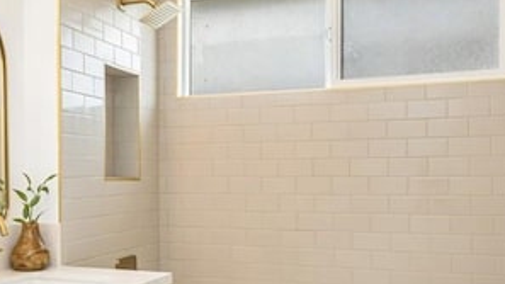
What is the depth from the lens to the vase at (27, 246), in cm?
224.4
